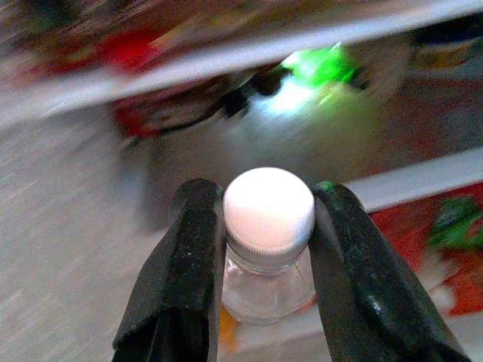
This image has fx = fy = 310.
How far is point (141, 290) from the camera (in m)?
0.062
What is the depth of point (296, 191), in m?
0.091
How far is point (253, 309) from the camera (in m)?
0.117
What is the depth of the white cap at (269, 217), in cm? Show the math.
Actual span ~ 3.0 cm
Endpoints: (269, 167), (269, 267)
Span in pixels = 267 - 167 = 100 px
Distance = focal length * actual span / span in pixels = 310 * 3.0 / 100 = 9.3 cm
